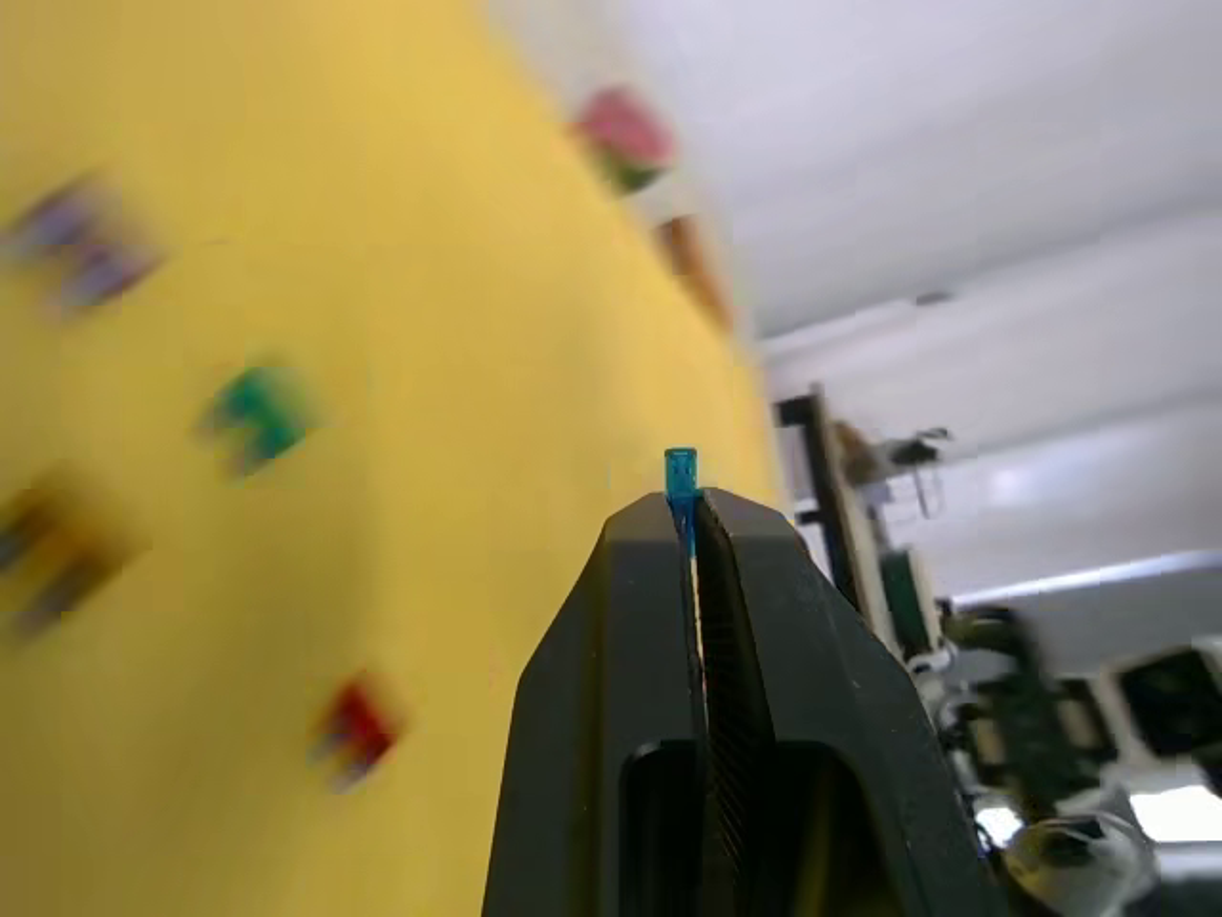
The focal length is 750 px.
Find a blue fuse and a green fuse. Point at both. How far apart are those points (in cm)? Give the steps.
Blue fuse: at (680, 459), depth ≈ 9.9 cm
Green fuse: at (256, 405), depth ≈ 15.2 cm
Offset across the image ≈ 8.2 cm
Depth offset = 15.2 - 9.9 = 5.3 cm
Straight-line distance = sqrt(offset across the image^2 + depth offset^2) = sqrt(8.2^2 + 5.3^2) = 9.8 cm
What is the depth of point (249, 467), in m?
0.15
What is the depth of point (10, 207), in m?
0.12
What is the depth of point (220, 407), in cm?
14.4
